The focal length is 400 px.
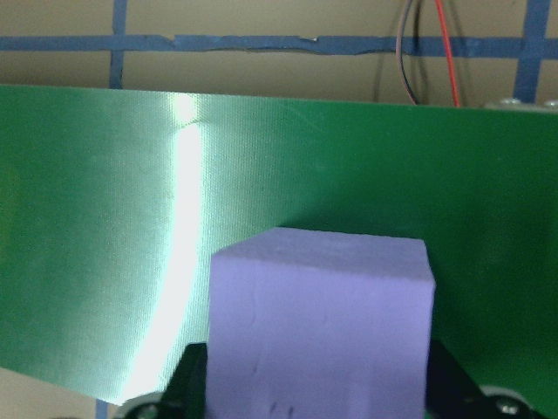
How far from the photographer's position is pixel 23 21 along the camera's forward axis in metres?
0.279

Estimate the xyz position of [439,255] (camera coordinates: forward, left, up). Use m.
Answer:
(0.148, -0.058, -0.017)

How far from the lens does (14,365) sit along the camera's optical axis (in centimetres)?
21.2

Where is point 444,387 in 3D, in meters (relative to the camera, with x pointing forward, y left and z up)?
(0.123, -0.049, -0.055)

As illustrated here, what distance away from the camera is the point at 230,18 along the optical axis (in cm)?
23.5

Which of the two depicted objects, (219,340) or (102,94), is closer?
(219,340)

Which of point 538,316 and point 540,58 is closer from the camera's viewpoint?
point 538,316

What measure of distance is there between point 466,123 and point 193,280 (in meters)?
0.126

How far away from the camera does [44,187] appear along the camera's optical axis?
0.654 feet

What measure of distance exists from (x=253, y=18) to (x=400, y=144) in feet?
0.437

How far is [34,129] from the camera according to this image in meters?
0.197

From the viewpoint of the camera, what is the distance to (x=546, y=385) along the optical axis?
5.62 inches

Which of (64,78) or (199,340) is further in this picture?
(64,78)

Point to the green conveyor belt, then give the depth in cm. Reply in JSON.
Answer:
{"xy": [174, 218], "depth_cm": 18.0}

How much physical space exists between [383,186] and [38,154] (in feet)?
0.543

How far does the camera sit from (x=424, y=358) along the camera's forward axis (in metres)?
0.103

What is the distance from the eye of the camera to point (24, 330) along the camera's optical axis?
20.9 cm

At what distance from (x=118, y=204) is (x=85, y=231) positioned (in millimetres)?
24
